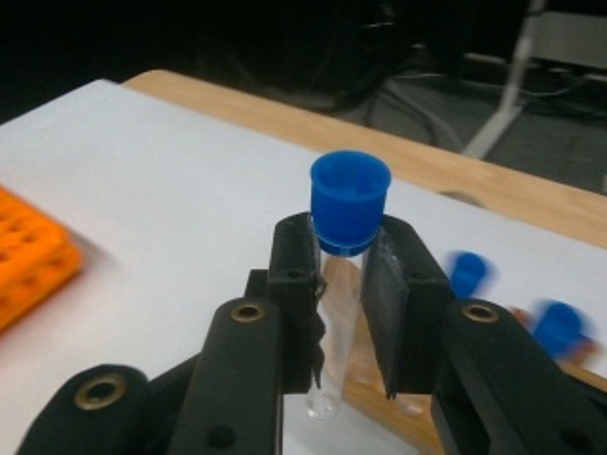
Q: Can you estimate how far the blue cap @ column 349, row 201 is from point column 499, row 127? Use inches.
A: approx. 65.6 in
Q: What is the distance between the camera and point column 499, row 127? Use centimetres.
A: approx. 153.0 cm
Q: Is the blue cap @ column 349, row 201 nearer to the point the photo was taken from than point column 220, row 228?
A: yes
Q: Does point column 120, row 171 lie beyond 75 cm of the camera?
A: no
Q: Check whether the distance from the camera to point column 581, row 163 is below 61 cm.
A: no
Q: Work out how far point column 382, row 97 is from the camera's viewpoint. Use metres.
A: approx. 1.830 m
